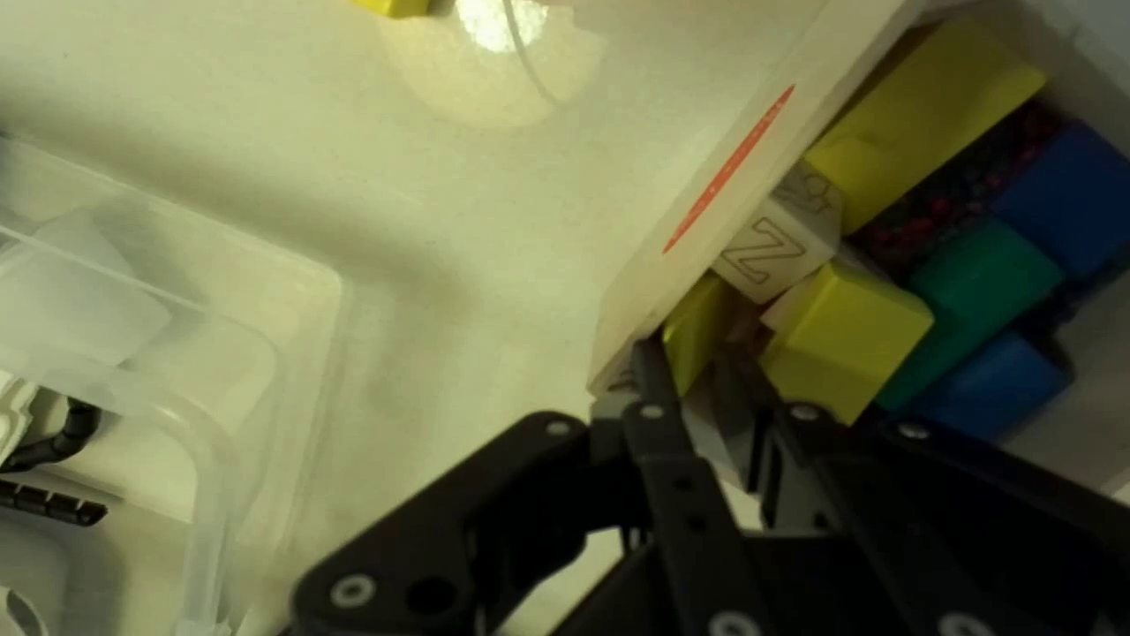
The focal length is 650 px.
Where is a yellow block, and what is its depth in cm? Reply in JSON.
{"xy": [963, 80], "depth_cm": 16.5}
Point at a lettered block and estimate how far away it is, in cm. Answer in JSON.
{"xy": [787, 241], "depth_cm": 16.9}
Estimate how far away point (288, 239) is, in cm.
23.3
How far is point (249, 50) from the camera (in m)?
0.205
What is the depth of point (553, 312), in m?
0.235
